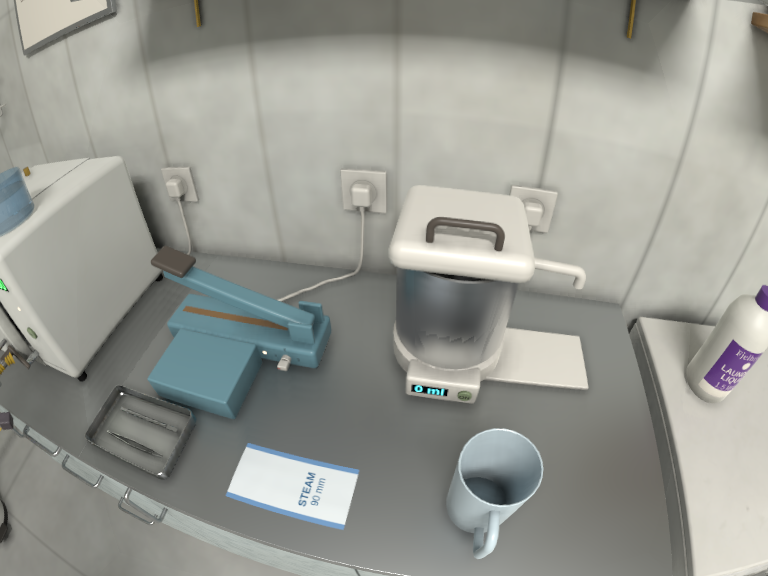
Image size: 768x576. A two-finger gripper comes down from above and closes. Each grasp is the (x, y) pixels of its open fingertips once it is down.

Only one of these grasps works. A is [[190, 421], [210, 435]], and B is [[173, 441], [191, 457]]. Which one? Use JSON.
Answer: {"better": "B", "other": "off_balance"}

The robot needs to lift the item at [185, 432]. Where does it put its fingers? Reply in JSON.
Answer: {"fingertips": [[166, 449], [191, 461]]}

